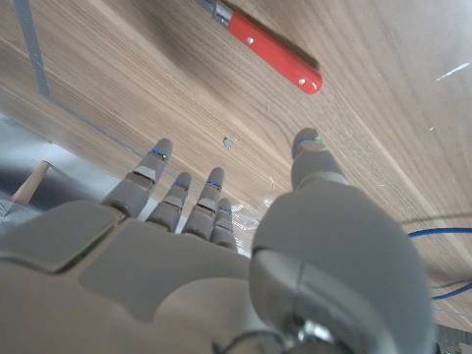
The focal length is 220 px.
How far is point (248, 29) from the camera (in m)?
0.17
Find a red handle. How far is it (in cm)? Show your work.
Position in the image: (280, 58)
Opposite edges: (231, 18), (319, 89)
Size in pixels = √((319 - 231)² + (89 - 18)²) = 113 px
Physical size ≈ 8.7 cm
Distance from the camera = focal length × physical size / size in pixels = 220 × 8.7 / 113 = 16.9 cm
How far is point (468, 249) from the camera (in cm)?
32.4
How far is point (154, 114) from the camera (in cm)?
32.2
